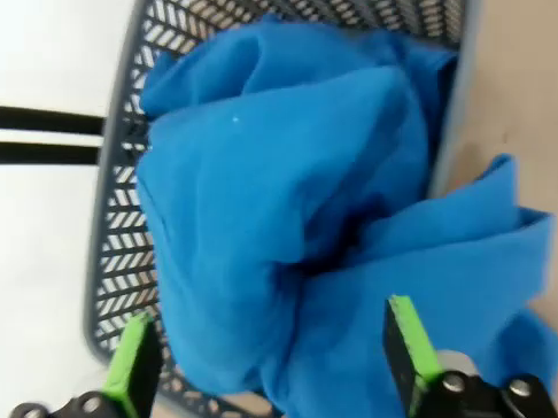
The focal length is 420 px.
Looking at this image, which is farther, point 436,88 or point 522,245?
point 436,88

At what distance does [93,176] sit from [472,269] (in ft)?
2.382

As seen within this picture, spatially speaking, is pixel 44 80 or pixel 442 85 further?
pixel 44 80

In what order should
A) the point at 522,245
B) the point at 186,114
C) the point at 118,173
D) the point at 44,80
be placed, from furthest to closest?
1. the point at 44,80
2. the point at 118,173
3. the point at 186,114
4. the point at 522,245

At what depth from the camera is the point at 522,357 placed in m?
0.239

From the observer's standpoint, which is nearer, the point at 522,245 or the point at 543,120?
the point at 522,245

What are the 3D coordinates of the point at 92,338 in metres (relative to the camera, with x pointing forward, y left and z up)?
(0.303, 0.151, -0.103)

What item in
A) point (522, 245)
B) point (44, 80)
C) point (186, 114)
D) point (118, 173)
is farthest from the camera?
point (44, 80)

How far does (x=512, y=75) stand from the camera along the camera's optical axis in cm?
26.0

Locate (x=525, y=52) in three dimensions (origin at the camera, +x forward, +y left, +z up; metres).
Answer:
(0.255, -0.180, 0.117)

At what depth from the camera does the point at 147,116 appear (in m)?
0.295

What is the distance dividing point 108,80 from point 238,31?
671mm

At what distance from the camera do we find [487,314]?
0.556 feet

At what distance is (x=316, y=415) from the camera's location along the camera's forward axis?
0.176 meters

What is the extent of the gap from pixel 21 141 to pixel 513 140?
71.8cm

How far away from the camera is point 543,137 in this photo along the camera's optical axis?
25.0 centimetres

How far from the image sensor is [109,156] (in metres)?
0.283

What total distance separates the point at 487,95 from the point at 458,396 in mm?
248

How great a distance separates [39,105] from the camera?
0.670 meters

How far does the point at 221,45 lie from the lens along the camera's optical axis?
25.6 centimetres

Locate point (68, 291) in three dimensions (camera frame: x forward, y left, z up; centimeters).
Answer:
(69.2, 38.9, -14.9)

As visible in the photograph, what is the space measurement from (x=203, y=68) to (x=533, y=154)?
0.234m

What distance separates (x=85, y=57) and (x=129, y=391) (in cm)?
84.5
